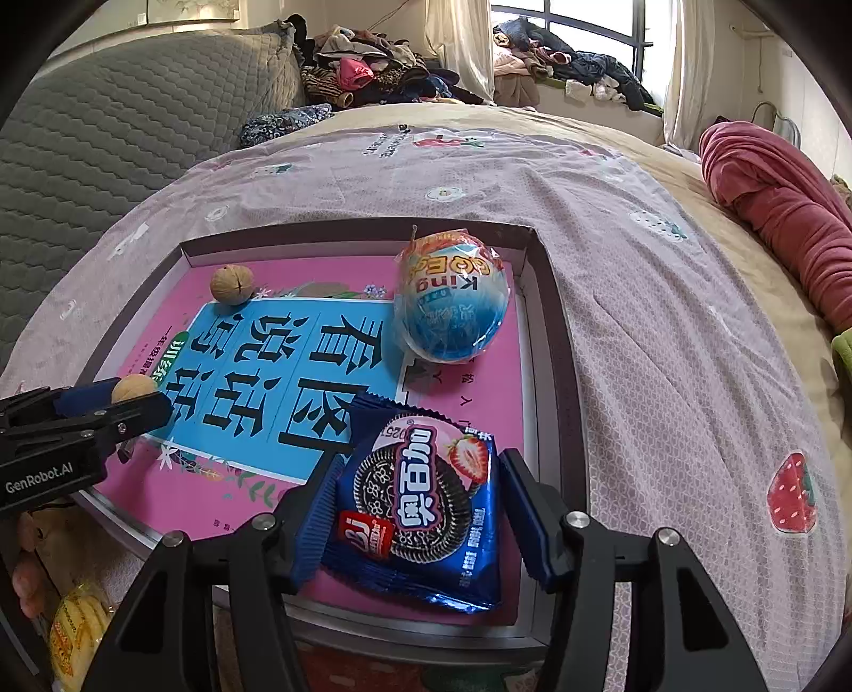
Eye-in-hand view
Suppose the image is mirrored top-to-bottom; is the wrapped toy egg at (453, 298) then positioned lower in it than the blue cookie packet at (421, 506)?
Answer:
yes
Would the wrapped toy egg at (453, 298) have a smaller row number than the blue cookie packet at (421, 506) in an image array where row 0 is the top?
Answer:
yes
